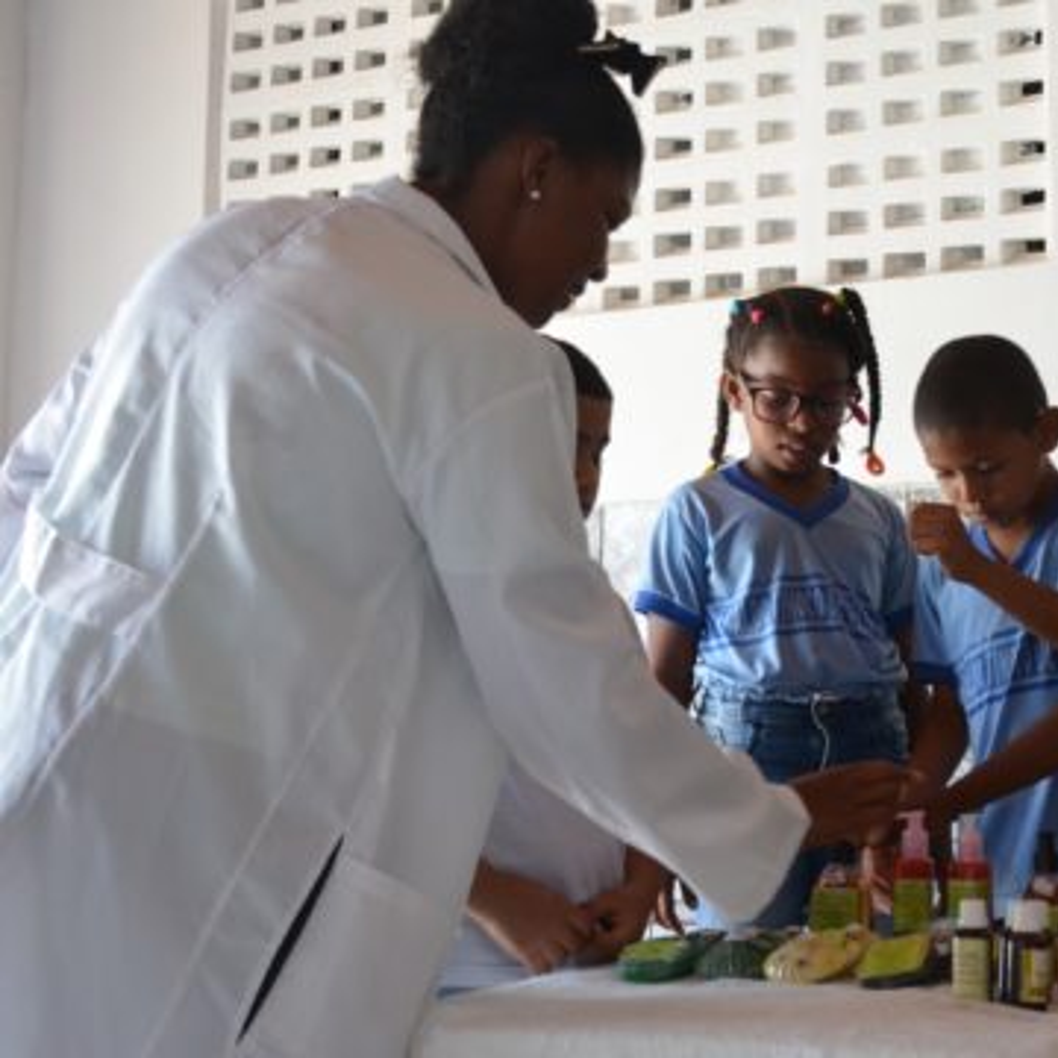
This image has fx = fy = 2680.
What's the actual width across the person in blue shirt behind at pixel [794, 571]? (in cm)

28.3 cm

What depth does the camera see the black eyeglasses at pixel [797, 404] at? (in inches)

112.7 in

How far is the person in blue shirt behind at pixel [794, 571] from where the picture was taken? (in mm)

2837 mm

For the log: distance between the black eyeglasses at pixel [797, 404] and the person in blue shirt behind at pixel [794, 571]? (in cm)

18.0 cm

